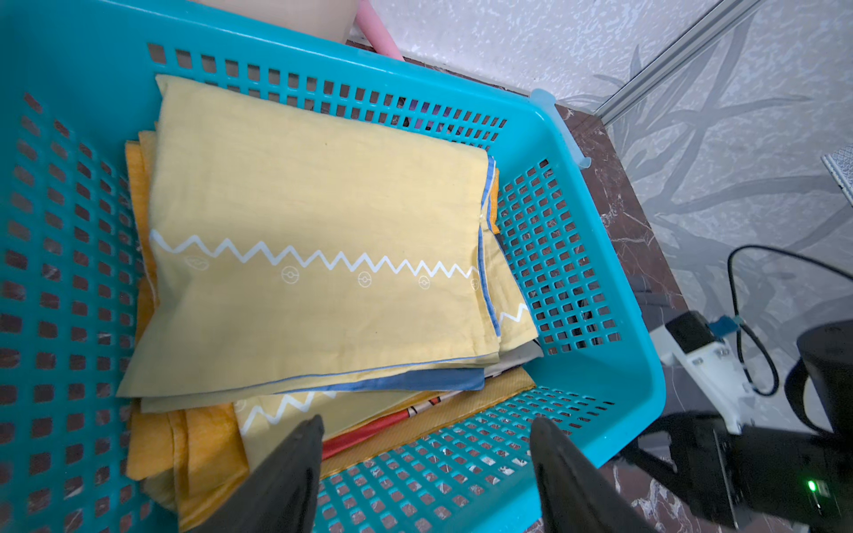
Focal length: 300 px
In the wrist view, how should the gripper be shifted to sit in line with the basket at 84,52? Give it in centimetres. Answer: 15.9 centimeters to the left, then 10.8 centimeters up
how far do the fingers have to go forward to get to the basket at 84,52
Give it in centimetres. Answer: 10.4 centimeters
